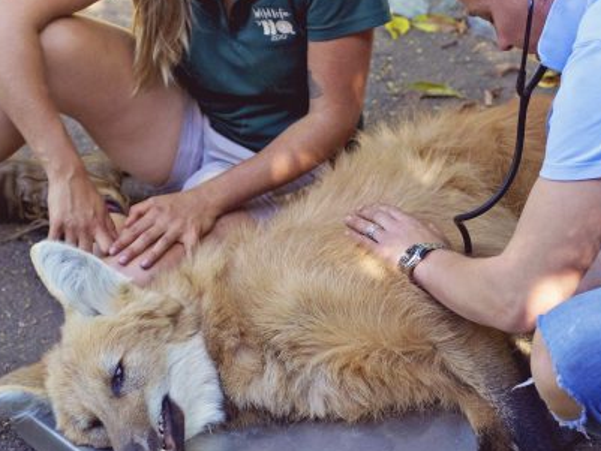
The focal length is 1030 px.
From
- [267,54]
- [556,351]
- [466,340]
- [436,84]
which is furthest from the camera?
[436,84]

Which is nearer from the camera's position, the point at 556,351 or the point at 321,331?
the point at 556,351

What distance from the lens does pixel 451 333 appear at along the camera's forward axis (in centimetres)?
313

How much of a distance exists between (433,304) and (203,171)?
1.35m

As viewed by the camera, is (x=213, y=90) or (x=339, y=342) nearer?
(x=339, y=342)

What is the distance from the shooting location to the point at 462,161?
372cm

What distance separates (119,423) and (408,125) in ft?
5.15

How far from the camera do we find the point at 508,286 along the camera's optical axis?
8.18 ft

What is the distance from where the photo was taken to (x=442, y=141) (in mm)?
3783

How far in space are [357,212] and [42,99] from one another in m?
1.27

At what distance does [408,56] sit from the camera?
17.8 ft

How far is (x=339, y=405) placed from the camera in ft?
10.5

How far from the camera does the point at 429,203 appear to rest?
351 cm

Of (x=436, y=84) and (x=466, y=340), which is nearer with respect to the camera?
(x=466, y=340)

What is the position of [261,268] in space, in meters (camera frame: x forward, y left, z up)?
(3.38, 0.13, -0.14)

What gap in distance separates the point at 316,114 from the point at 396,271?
32.0 inches

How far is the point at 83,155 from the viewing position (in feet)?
16.1

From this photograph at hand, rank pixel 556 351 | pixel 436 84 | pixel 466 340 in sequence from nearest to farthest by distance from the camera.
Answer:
pixel 556 351 → pixel 466 340 → pixel 436 84

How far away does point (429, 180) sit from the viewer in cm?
359

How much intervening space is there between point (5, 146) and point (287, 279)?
1.43 meters

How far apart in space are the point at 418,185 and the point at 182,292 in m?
0.90

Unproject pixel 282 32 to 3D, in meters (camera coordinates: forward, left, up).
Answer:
(3.67, 0.06, 0.69)

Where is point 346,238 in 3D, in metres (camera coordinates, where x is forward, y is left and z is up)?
(3.31, -0.15, -0.04)
